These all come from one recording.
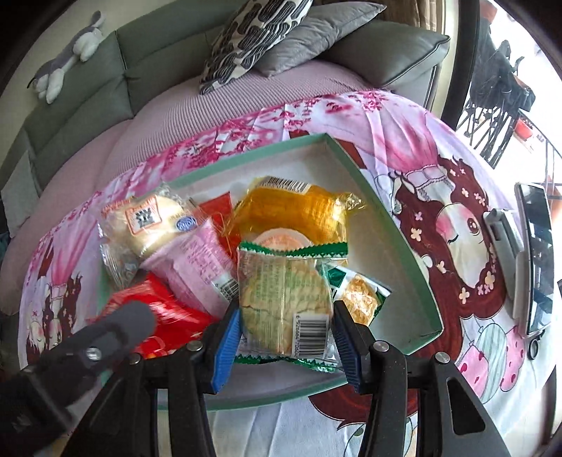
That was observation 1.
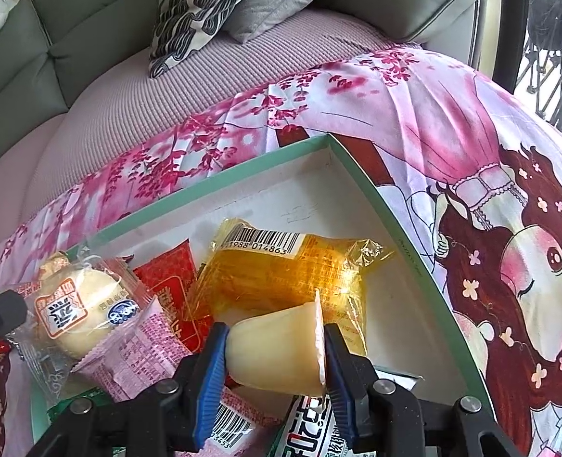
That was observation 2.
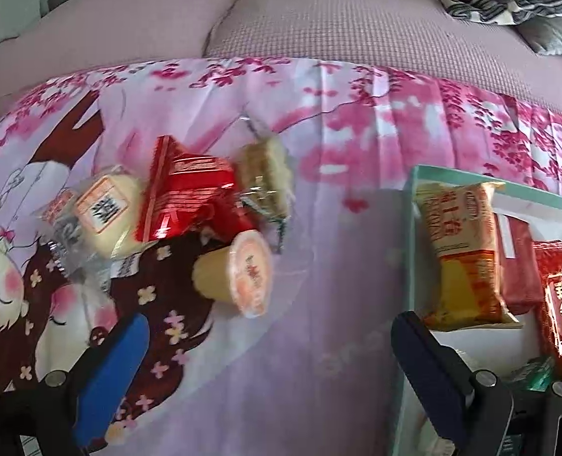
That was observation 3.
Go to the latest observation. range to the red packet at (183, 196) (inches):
6
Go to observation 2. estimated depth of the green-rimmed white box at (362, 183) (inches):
8
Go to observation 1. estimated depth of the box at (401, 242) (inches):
6
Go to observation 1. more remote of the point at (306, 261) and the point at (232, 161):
point at (232, 161)
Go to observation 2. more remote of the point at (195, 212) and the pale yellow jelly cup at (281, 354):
point at (195, 212)
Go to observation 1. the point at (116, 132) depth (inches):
22
